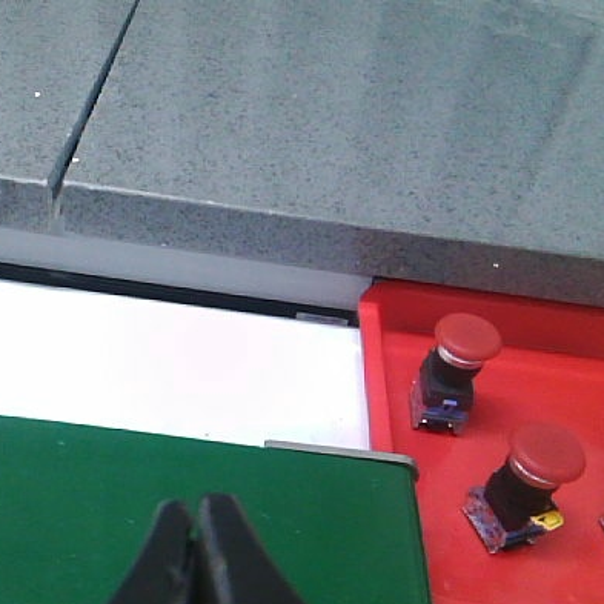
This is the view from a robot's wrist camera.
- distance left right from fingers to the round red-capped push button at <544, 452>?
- Right: 17.2 cm.
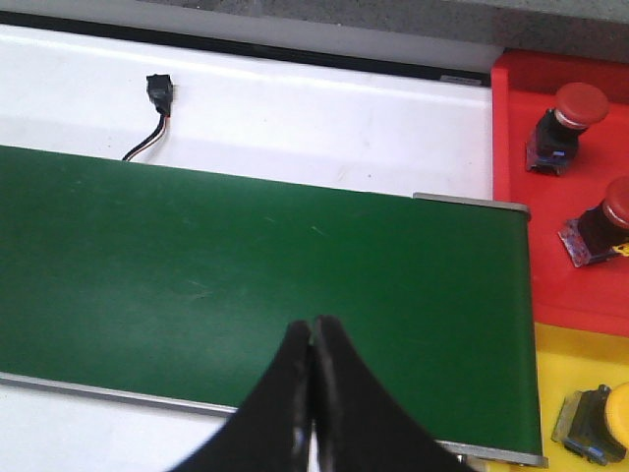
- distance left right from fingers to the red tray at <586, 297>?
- Right: 20.1 cm.
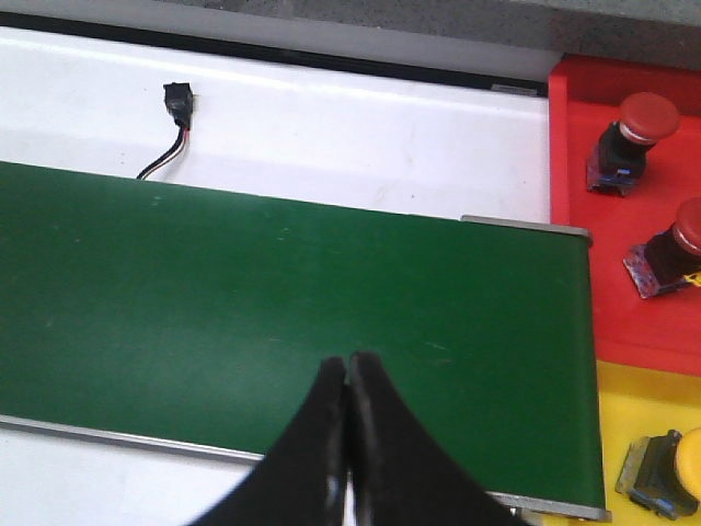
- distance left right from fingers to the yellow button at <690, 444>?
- Right: 16.3 cm.
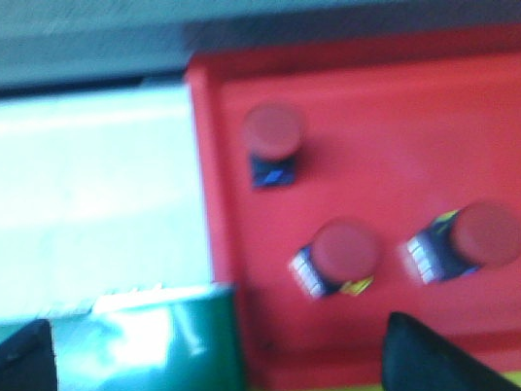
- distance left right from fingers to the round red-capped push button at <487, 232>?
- Right: 14.4 cm.
